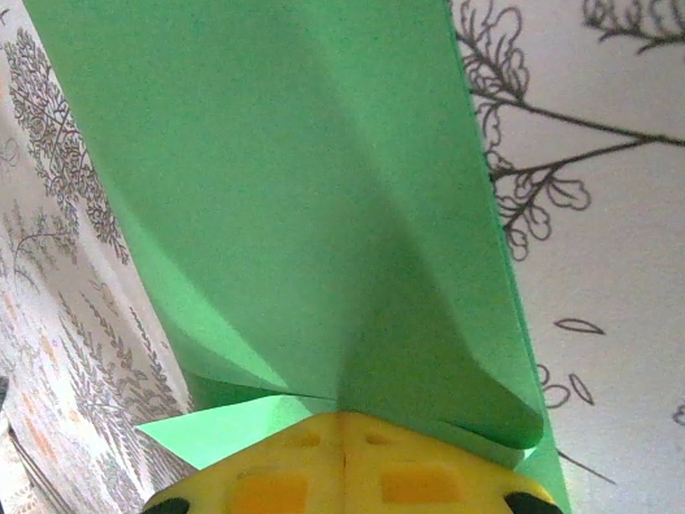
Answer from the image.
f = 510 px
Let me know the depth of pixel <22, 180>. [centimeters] 18.2 cm
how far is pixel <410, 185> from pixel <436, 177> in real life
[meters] 0.004 m
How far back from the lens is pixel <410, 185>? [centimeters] 6.4 cm
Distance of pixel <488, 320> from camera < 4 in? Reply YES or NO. YES
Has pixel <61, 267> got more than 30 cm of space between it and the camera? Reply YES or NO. NO
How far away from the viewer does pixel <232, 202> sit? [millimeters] 91 mm
